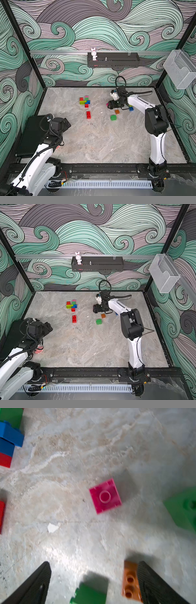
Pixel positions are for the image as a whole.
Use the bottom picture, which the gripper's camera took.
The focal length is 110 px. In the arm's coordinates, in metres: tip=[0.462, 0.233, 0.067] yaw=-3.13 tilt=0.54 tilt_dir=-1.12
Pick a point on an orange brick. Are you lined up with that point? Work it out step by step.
Orange brick: at (130, 581)
Spot straight below the gripper: (103, 544)
Error right in the image ≈ 0.035 m
Error up in the image ≈ -0.029 m
Image right, in the arm's axes = (cos(yaw), sin(yaw)) = (cos(-3.13), sin(-3.13)) = (-1.000, -0.012)
Image up, in the arm's axes = (-sin(yaw), cos(yaw)) = (0.012, -1.000)
Move = error right × image right + error up × image up = 0.035 × (-1.000, -0.012) + (-0.029) × (0.012, -1.000) = (-0.035, 0.029) m
New position = tip + move = (0.462, 0.233) + (-0.035, 0.029) = (0.427, 0.262) m
Distance to move = √((-0.035)² + 0.029²) = 0.045 m
Lined up (within 0.02 m)? 0.045 ≥ 0.02, so no
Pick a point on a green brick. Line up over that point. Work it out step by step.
Green brick: at (89, 595)
Spot straight below the gripper: (103, 544)
Error right in the image ≈ -0.017 m
Error up in the image ≈ -0.059 m
Image right, in the arm's axes = (cos(yaw), sin(yaw)) = (cos(-3.13), sin(-3.13)) = (-1.000, -0.012)
Image up, in the arm's axes = (-sin(yaw), cos(yaw)) = (0.012, -1.000)
Move = error right × image right + error up × image up = -0.017 × (-1.000, -0.012) + (-0.059) × (0.012, -1.000) = (0.016, 0.059) m
New position = tip + move = (0.462, 0.233) + (0.016, 0.059) = (0.478, 0.292) m
Distance to move = √(0.016² + 0.059²) = 0.061 m
Already lined up (within 0.02 m)? 0.061 ≥ 0.02, so no
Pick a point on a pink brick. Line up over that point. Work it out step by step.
Pink brick: at (104, 496)
Spot straight below the gripper: (103, 544)
Error right in the image ≈ 0.006 m
Error up in the image ≈ 0.061 m
Image right, in the arm's axes = (cos(yaw), sin(yaw)) = (cos(-3.13), sin(-3.13)) = (-1.000, -0.012)
Image up, in the arm's axes = (-sin(yaw), cos(yaw)) = (0.012, -1.000)
Move = error right × image right + error up × image up = 0.006 × (-1.000, -0.012) + 0.061 × (0.012, -1.000) = (-0.005, -0.061) m
New position = tip + move = (0.462, 0.233) + (-0.005, -0.061) = (0.457, 0.172) m
Distance to move = √((-0.005)² + (-0.061)²) = 0.061 m
Already lined up (within 0.02 m)? 0.061 ≥ 0.02, so no
